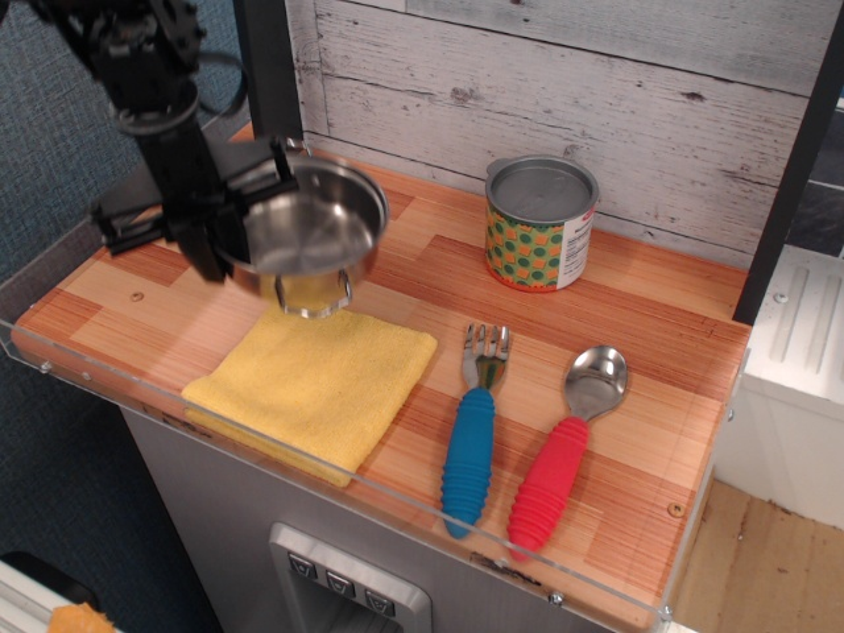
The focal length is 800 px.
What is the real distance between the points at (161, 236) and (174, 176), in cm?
4.3
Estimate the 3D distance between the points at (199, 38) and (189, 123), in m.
0.04
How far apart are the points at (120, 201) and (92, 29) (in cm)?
8.0
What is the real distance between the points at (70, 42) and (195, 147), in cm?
6.9
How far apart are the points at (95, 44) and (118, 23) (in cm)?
1.6
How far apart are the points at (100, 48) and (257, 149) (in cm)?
9.2
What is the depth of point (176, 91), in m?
0.35
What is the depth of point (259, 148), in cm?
40.3
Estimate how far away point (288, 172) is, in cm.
41.7
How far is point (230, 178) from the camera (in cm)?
39.5
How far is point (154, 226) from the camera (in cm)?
40.3
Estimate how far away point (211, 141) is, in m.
0.41
